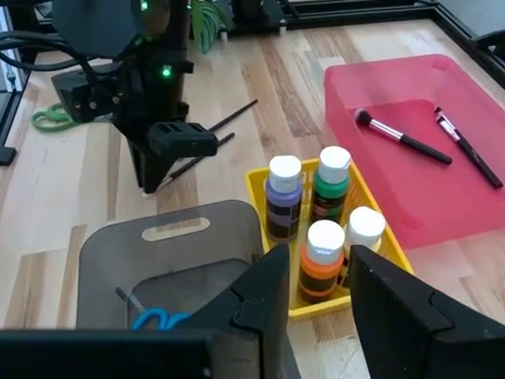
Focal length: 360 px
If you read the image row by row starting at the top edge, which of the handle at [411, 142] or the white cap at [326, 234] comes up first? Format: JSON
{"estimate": "the handle"}
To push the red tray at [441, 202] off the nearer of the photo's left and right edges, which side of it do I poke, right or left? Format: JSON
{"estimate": "left"}
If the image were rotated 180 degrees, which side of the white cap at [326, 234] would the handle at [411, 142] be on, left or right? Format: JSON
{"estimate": "left"}
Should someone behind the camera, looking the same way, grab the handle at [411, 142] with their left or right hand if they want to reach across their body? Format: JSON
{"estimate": "left"}
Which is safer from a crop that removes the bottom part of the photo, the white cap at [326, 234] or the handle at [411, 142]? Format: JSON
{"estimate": "the handle"}
